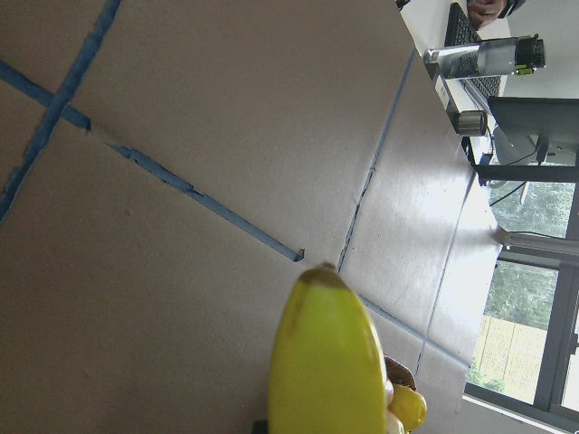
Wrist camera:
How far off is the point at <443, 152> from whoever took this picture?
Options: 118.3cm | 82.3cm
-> 82.3cm
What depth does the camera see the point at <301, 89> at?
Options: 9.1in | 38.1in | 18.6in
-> 18.6in
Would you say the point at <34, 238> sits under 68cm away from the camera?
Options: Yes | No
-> Yes
